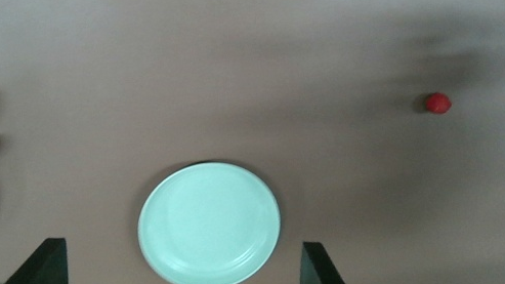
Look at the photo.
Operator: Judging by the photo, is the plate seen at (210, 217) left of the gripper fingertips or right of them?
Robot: right
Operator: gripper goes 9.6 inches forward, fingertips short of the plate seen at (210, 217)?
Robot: yes
